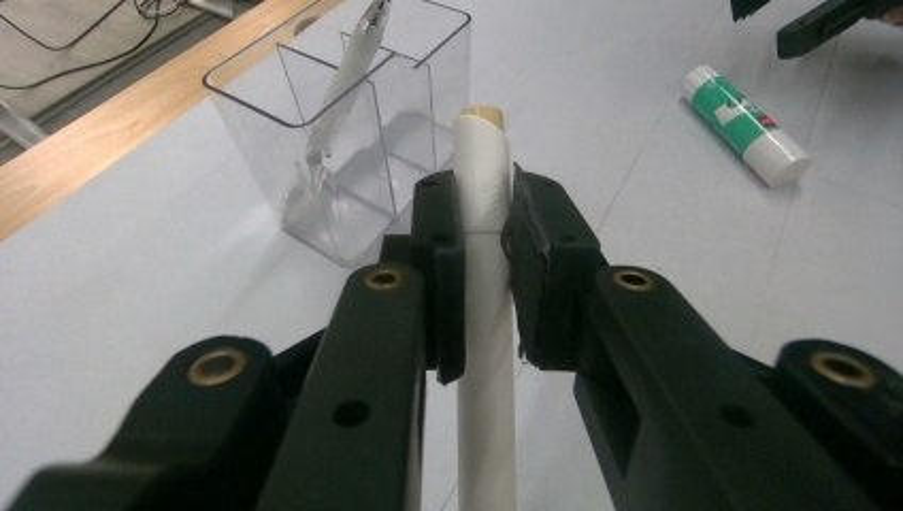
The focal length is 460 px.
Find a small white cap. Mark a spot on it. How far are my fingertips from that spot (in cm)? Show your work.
Where the fingertips would meet: at (471, 235), depth ≈ 10.8 cm
Small white cap: at (776, 156), depth ≈ 27.1 cm
Ahead = object depth - fingertip depth = 27.1 - 10.8 = 16.3 cm
Right of the fingertips ≈ 18.7 cm
Down from the fingertips ≈ -5.4 cm
Straight-line distance = √(ahead² + right² + down²) = √(16.3² + 18.7² + (-5.4)²) = 25.4 cm
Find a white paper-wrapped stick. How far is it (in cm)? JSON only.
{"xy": [486, 475], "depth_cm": 9.6}
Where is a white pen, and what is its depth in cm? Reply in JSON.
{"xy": [367, 33], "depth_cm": 17.9}
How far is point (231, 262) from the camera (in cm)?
26.2
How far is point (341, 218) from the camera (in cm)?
22.9
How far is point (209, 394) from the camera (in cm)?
5.7
